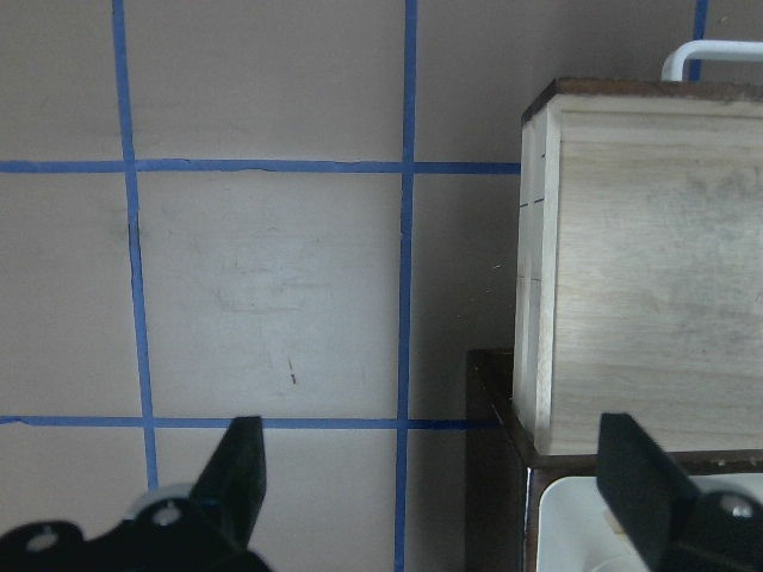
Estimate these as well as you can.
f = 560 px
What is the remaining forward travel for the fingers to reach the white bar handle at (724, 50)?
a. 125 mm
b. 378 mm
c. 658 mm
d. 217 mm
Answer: d. 217 mm
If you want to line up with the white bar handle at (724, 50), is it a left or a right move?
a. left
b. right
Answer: b. right
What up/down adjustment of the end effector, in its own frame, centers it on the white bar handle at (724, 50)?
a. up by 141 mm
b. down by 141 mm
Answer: a. up by 141 mm
